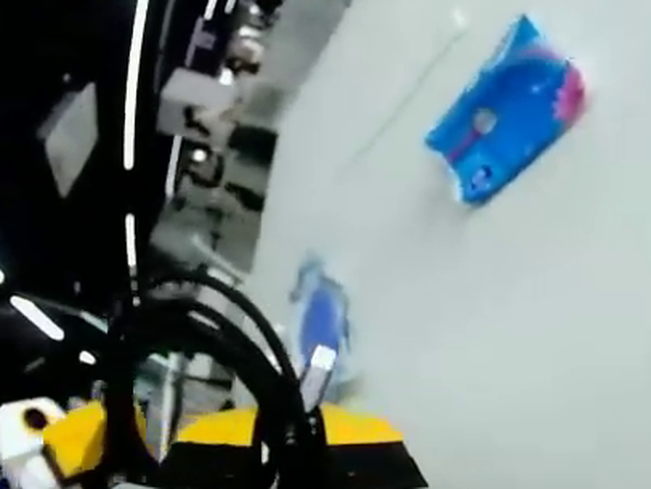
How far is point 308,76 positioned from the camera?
0.981m

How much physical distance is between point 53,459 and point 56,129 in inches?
126.46

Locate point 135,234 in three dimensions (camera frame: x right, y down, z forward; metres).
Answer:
(-2.949, -0.171, 4.724)

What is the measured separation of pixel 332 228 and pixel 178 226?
4.709 metres

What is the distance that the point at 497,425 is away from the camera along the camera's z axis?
0.514 ft

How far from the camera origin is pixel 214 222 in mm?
4686

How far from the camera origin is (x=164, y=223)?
4.607 meters

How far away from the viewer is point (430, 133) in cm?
24.1

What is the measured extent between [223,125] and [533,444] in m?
3.756

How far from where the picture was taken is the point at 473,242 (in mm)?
226

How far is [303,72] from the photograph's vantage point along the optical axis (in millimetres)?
1077

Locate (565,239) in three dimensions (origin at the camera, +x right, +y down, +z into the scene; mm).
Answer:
(136, -4, 157)

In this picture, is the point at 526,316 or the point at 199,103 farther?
the point at 199,103

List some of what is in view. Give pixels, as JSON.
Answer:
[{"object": "looped black cable", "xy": [169, 345]}]

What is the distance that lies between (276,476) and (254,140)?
139.59 inches

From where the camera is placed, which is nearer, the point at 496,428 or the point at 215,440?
the point at 215,440

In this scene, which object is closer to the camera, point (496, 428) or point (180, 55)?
point (496, 428)

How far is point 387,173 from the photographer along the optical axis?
14.65 inches
